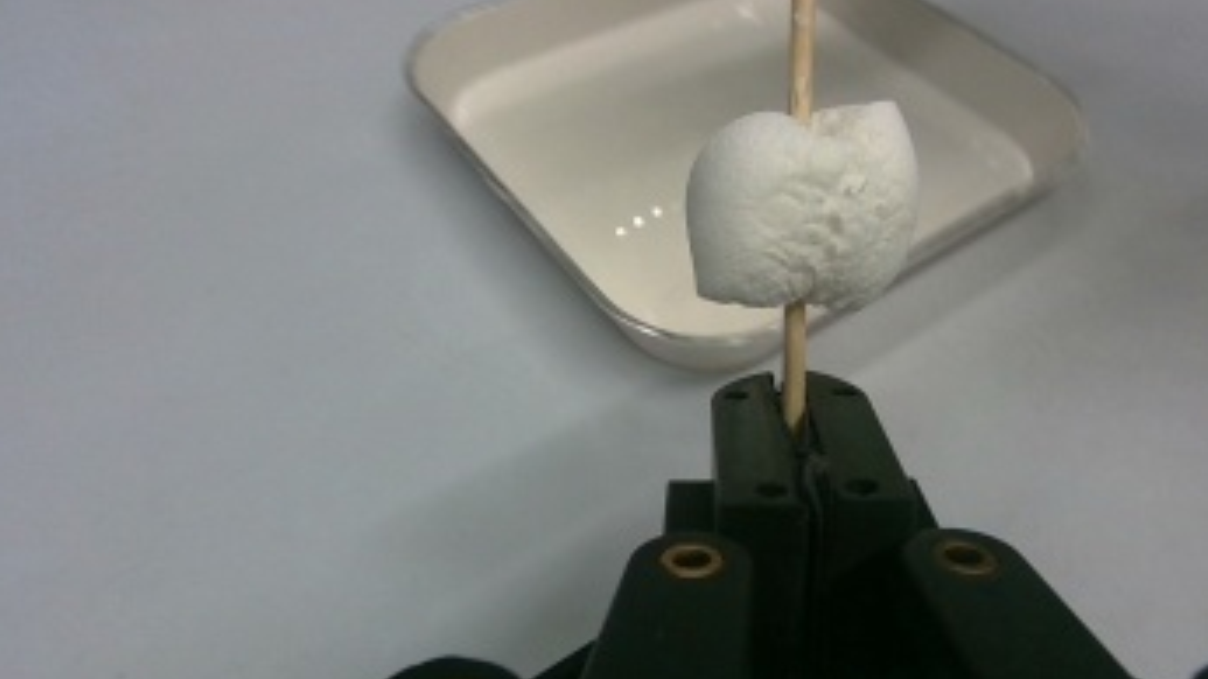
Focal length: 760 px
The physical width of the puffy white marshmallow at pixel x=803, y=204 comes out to 0.031 m.
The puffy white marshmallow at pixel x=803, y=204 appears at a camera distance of 0.098 m.
